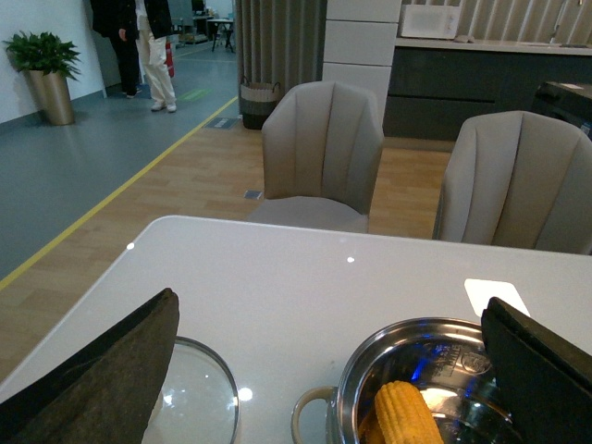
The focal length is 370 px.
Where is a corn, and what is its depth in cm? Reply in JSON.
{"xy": [405, 420], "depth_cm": 32.6}
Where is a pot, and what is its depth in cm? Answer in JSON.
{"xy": [437, 353], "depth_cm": 37.4}
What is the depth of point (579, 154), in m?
1.00
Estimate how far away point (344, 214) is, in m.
1.48
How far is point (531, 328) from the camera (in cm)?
8.4
